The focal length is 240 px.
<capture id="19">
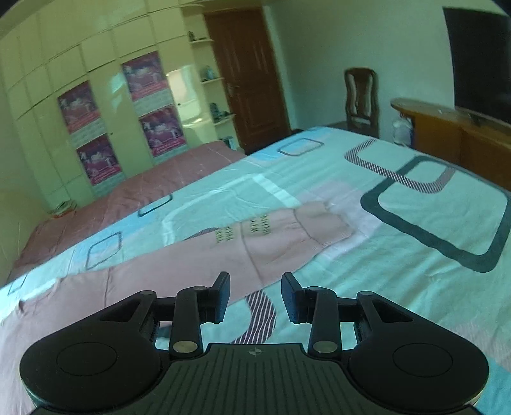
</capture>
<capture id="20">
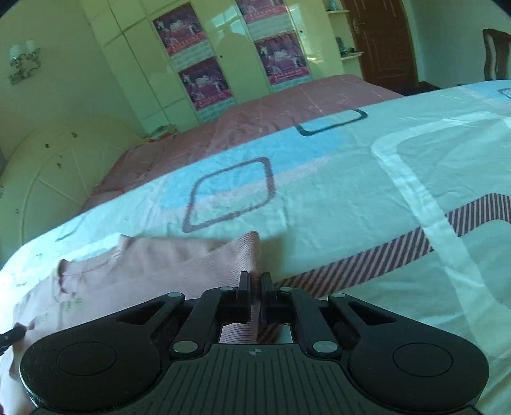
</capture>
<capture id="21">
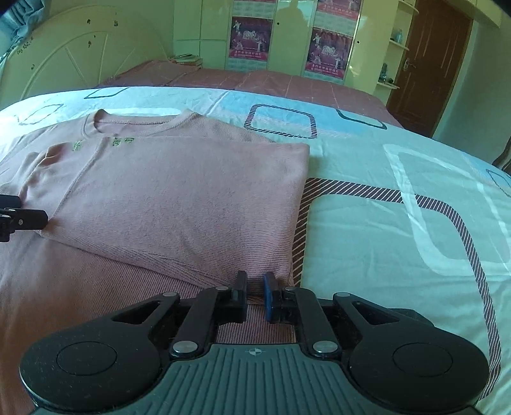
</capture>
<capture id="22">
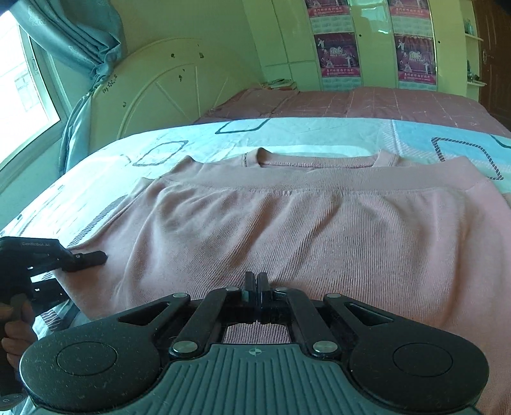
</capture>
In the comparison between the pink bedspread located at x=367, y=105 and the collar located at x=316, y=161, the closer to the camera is the collar.
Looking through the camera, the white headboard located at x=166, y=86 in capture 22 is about 116.5 centimetres away.
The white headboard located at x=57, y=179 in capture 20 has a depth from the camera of 107.8 centimetres.
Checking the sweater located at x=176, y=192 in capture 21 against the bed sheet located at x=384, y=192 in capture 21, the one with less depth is the sweater.
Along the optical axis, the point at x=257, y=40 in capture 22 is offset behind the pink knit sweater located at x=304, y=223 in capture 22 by 170.6 centimetres.
